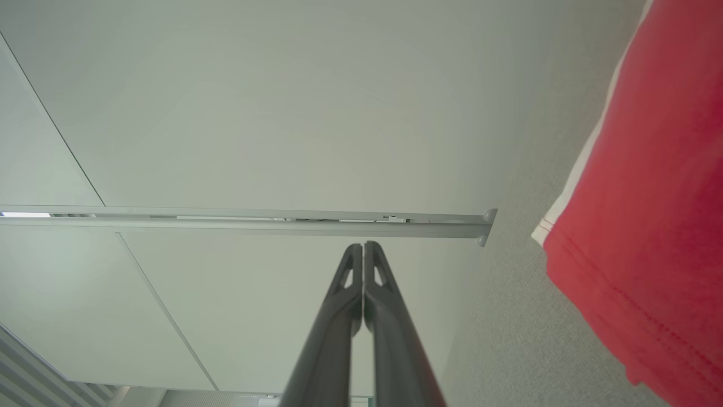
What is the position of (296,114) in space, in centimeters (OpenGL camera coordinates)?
(-11.7, 16.3, -51.2)

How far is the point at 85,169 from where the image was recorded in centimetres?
57.5

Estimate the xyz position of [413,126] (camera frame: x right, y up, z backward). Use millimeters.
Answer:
(100, 143, -519)

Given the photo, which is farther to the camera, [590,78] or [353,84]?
[353,84]

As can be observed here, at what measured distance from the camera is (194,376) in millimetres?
1104

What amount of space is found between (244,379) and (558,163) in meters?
1.309

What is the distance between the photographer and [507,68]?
0.466 metres

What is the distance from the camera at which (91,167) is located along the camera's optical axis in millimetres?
572

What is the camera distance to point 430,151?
1.789ft

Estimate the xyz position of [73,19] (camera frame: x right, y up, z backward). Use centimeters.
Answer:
(-46.2, 29.6, -41.6)

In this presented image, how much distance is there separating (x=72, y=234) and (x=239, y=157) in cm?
54.2

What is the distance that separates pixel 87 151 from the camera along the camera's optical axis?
551mm

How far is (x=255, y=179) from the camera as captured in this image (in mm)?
584

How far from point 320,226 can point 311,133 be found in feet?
0.691

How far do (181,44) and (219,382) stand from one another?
4.104 feet

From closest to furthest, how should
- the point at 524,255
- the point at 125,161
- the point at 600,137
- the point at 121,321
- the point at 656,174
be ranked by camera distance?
the point at 656,174, the point at 600,137, the point at 524,255, the point at 125,161, the point at 121,321

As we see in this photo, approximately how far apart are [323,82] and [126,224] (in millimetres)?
576

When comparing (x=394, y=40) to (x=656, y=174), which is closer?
(x=656, y=174)

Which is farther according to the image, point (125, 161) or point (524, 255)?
point (125, 161)

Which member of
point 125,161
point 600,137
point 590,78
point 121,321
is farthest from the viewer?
point 121,321

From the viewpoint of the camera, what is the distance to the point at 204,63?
1.503 feet

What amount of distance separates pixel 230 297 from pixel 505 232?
75.5 centimetres

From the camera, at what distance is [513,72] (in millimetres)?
469
